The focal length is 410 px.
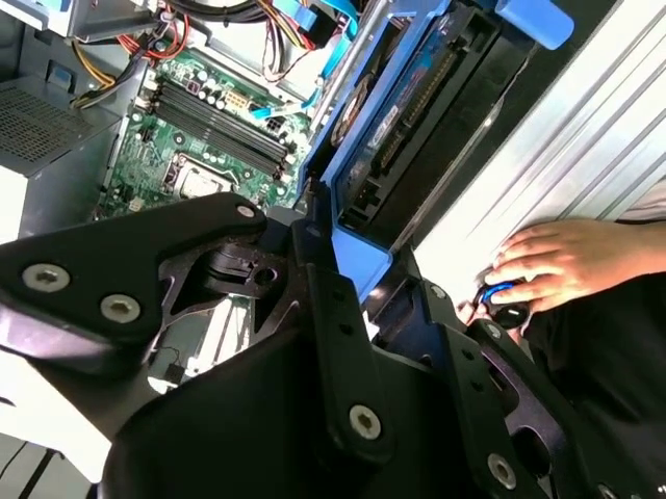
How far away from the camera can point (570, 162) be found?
1.431 feet

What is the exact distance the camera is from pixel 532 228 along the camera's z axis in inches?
18.47

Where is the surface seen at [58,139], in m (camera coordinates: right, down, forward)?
(-0.223, -0.088, 0.334)

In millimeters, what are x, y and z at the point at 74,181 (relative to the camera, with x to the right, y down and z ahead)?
(-231, -59, 366)

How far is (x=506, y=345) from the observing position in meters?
0.11

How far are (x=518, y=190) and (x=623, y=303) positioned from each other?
0.30 meters

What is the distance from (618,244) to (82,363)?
0.52m

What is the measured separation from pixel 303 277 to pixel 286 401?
0.03 m

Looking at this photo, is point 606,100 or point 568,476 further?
point 606,100

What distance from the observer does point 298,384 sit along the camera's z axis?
7.4 centimetres

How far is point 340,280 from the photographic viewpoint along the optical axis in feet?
0.32

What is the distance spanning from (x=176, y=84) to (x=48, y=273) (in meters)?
0.37

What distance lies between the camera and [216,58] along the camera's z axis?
377 mm

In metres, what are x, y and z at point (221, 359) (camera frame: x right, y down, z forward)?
(-0.118, 0.120, 0.440)

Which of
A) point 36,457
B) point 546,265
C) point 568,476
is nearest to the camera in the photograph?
point 568,476

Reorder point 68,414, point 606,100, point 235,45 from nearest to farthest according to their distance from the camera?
point 68,414
point 235,45
point 606,100

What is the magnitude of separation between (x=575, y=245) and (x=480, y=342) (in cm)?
40.2

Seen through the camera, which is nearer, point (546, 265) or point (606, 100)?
point (606, 100)

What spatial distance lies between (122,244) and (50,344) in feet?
0.07

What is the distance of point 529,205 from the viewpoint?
464 mm

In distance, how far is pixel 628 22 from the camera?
14.39 inches

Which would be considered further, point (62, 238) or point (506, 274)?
point (506, 274)

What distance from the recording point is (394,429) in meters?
0.07
